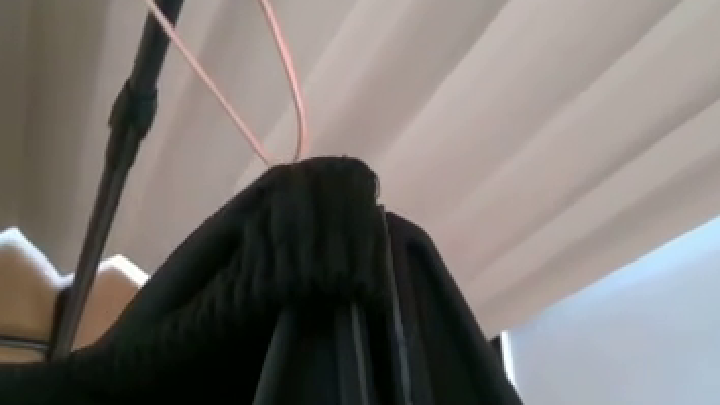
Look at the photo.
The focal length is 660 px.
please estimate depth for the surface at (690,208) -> 43.2 in
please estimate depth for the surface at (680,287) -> 47.1 in
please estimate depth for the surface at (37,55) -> 33.2 in
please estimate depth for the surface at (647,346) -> 48.2 in
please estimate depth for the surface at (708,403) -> 43.1 in
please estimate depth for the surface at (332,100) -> 34.6 in
